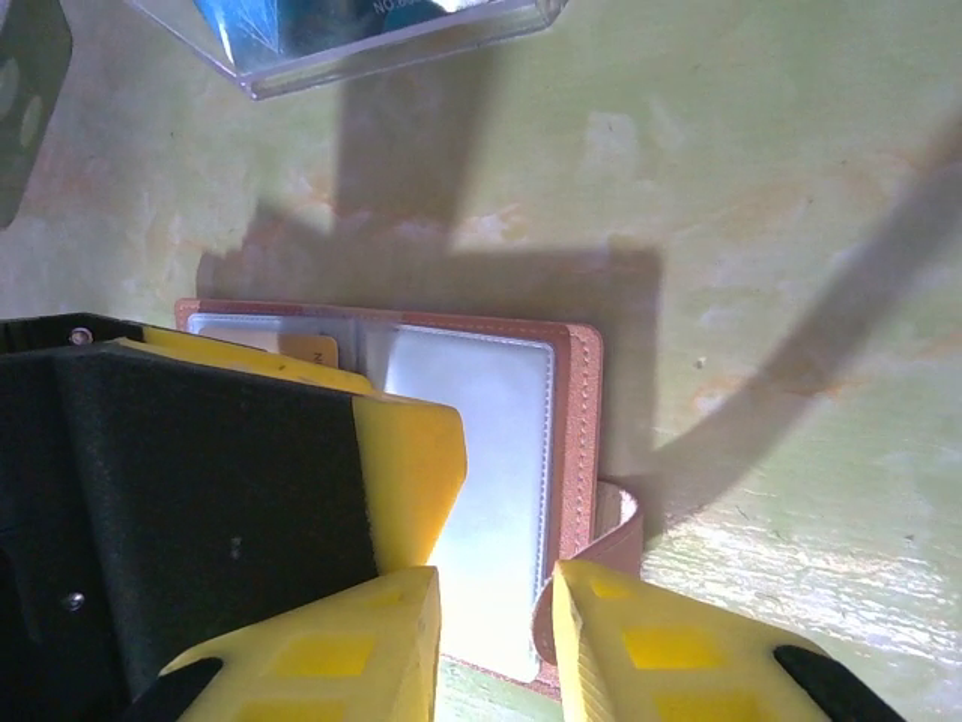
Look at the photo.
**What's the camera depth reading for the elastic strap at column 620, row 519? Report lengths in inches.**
5.9 inches.

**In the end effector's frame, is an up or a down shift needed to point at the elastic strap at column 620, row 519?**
Down.

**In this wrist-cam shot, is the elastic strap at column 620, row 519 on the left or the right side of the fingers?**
Right.

